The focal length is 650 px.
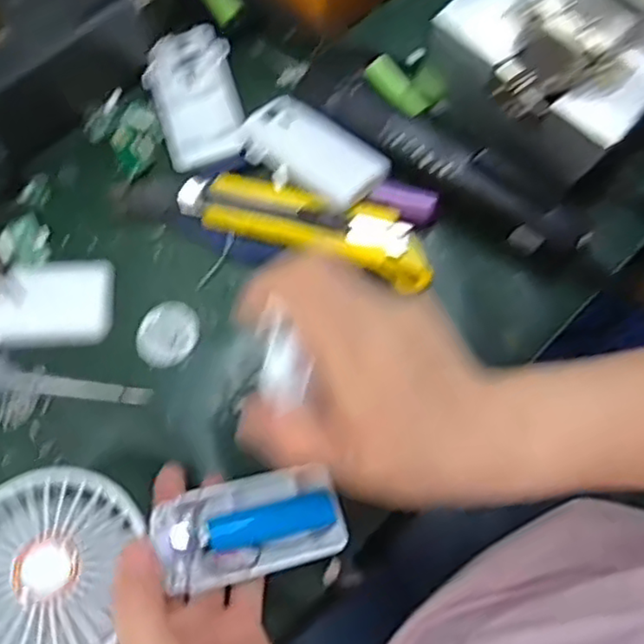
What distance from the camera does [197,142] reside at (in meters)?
0.41

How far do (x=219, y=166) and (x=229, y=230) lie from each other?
0.04 m

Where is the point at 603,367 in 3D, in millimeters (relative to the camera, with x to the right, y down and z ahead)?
(134, 21, 322)

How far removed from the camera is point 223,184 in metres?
0.40

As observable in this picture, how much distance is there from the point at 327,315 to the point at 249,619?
6.64 inches

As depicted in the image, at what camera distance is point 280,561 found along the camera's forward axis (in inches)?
12.83

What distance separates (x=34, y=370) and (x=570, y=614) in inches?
12.60

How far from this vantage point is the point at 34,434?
366 millimetres

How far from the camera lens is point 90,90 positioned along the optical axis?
42.8 cm

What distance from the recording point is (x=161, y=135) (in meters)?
0.41

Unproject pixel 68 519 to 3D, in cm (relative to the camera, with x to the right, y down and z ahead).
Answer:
(-11.7, 9.0, 29.5)

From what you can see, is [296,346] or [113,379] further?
[113,379]

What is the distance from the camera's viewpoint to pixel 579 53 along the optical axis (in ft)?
1.12

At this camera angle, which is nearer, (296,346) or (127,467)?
(296,346)

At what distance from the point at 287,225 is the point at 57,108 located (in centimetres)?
18.1

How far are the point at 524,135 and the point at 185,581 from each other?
0.31 meters

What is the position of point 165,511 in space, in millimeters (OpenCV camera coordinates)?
(-79, 94, 326)

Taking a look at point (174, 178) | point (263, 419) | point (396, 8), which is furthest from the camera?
point (396, 8)

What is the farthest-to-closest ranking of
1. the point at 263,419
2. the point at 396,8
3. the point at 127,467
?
the point at 396,8 → the point at 127,467 → the point at 263,419

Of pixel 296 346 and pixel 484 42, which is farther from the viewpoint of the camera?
pixel 484 42

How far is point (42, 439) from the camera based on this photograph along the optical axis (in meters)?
0.37

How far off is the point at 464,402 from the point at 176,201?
21.4 centimetres

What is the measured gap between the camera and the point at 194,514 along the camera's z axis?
0.33m
